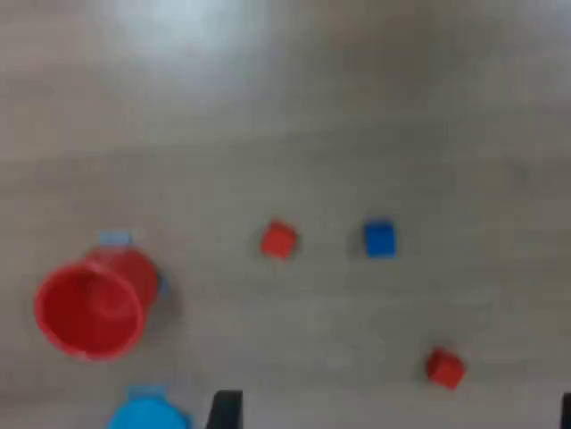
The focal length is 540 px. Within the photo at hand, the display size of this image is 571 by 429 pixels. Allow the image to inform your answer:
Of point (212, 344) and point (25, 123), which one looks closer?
point (25, 123)

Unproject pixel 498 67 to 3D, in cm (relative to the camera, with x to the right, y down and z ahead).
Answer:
(18.0, -12.5, 46.3)

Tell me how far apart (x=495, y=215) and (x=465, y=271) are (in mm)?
59

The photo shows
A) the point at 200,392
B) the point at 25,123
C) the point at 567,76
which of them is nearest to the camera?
the point at 567,76

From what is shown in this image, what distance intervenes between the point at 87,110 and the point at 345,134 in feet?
0.762

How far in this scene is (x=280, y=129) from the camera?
1.601ft

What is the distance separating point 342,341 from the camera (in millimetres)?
546

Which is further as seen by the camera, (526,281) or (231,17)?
(526,281)

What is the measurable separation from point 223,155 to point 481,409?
0.364 meters

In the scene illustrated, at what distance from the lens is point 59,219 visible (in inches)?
20.68

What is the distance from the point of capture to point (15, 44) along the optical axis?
0.481 m

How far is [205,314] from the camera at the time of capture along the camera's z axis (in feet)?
1.790

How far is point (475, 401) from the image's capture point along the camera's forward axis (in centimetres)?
55.7

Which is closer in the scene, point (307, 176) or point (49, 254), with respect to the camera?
point (307, 176)

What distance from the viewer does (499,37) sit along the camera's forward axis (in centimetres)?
45.6

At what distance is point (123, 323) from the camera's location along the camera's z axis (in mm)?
527

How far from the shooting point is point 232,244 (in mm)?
522

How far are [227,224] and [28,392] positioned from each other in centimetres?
29.0

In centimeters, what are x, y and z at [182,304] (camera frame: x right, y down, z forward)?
(-10.2, 8.8, 54.4)

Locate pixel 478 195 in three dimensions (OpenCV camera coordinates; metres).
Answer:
(0.175, -0.019, 0.495)

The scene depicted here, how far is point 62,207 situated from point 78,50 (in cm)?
14.6

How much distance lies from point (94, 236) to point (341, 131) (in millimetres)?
256

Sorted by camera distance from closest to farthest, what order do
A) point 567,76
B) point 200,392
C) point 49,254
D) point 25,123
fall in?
1. point 567,76
2. point 25,123
3. point 49,254
4. point 200,392
